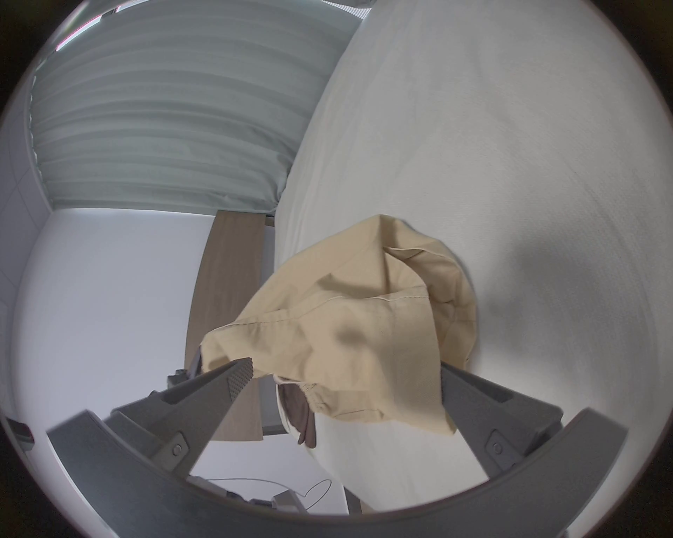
The camera's distance to the point at (467, 150) comes out to 5.0 in.
The depth of the point at (456, 188) is 5.6 in.
The point at (467, 150) and the point at (456, 188) sit about 1.5 in from each other.
The point at (211, 248) has a depth from the camera of 41.8 in.
The camera sees the point at (281, 156) at a depth of 39.5 in.
Taking depth into account, the point at (211, 248) and the point at (281, 156) are 29.7 in apart.
